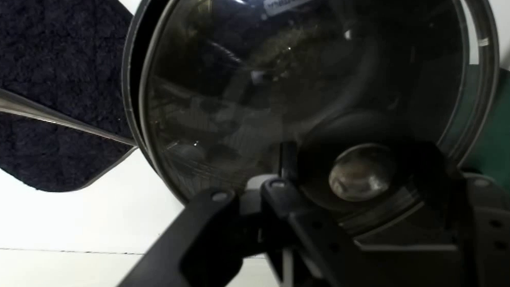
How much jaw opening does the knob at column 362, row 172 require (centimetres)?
Approximately 3.1 cm.
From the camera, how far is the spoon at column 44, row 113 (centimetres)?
I'd estimate 28.6 cm.
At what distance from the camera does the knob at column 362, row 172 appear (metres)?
About 0.164 m.
